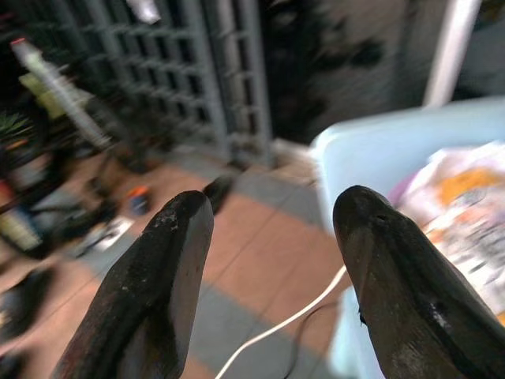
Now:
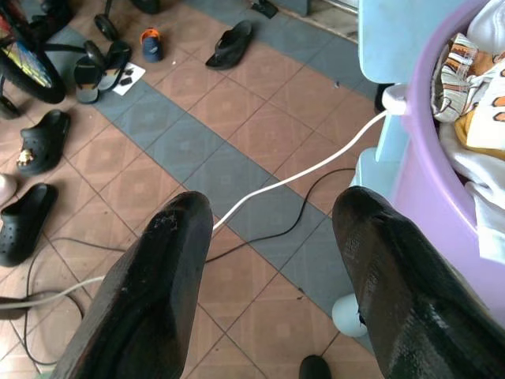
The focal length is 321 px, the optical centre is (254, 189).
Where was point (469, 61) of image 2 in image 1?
hidden
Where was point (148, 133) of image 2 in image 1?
hidden
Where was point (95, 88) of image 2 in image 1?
[82, 244]
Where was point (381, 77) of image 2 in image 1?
hidden
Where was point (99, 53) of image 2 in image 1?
[89, 211]
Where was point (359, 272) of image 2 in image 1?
on the gripper
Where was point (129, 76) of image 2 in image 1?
[116, 230]
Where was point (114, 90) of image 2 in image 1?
[100, 243]
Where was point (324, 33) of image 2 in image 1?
[290, 182]
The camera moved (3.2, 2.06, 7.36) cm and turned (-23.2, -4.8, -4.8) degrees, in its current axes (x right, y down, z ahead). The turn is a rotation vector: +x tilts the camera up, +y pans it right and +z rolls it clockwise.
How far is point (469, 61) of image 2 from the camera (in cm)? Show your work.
In image 1: hidden, so can't triangulate
Depth ~ 25.9 cm
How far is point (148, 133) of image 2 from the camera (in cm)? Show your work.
In image 1: hidden, so can't triangulate
Depth ~ 105.5 cm
